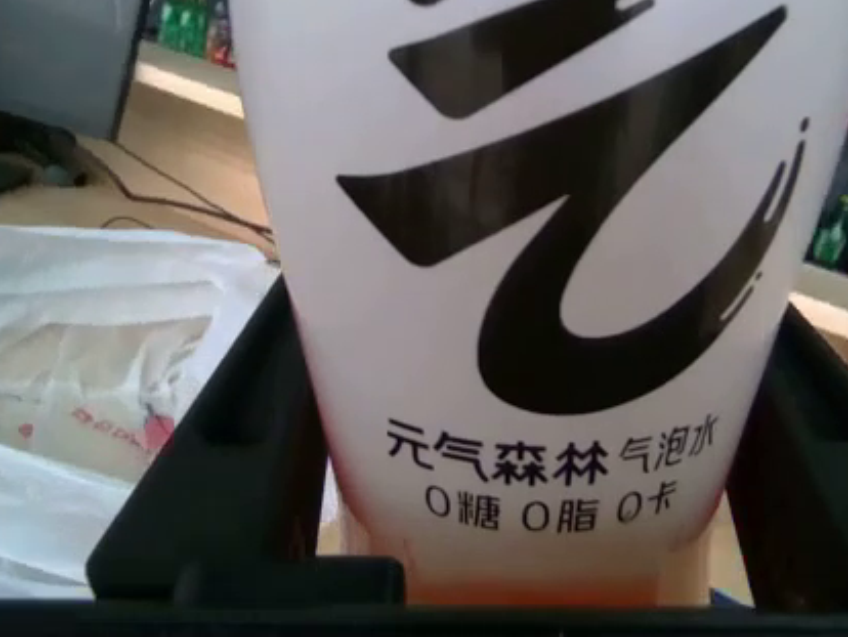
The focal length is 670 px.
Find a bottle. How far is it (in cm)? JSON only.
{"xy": [554, 207], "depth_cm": 5.9}
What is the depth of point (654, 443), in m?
0.074
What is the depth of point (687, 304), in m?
0.066
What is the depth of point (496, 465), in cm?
7.3
